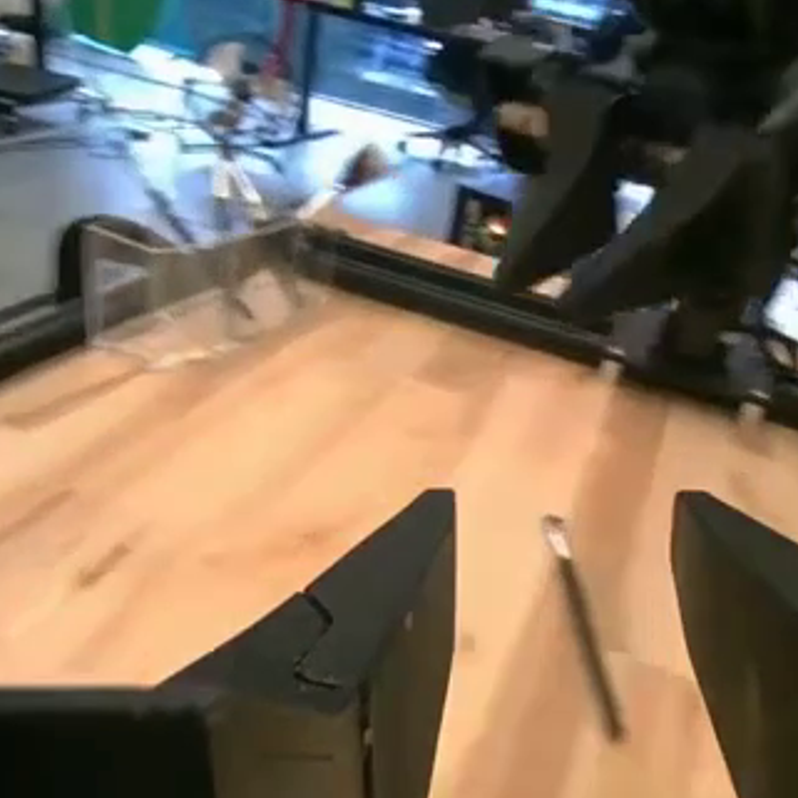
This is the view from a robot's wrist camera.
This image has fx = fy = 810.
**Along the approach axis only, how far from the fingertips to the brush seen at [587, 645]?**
Around 7.9 in to go.

